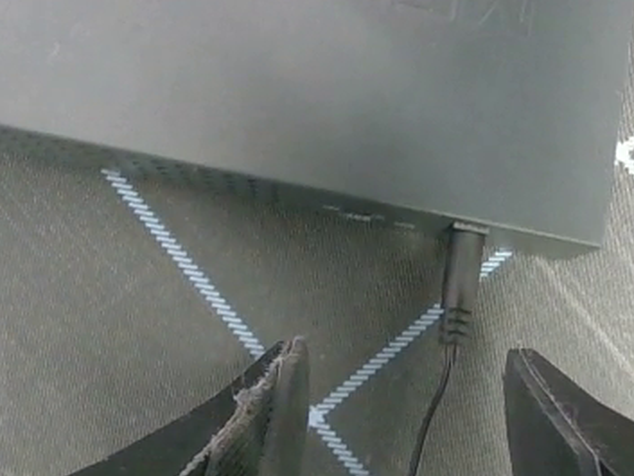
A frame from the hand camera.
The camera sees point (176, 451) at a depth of ninety-two millimetres.
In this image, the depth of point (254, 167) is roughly one hundred forty-eight millimetres.
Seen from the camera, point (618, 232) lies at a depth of one hundred seventy-four millimetres.
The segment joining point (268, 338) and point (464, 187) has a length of fifty-eight millimetres.
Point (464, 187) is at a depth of one hundred forty-nine millimetres.
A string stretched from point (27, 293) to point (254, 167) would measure sixty-two millimetres.
